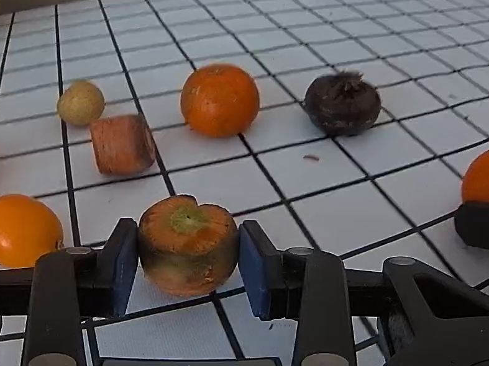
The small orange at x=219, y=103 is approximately 0.042 metres in width.
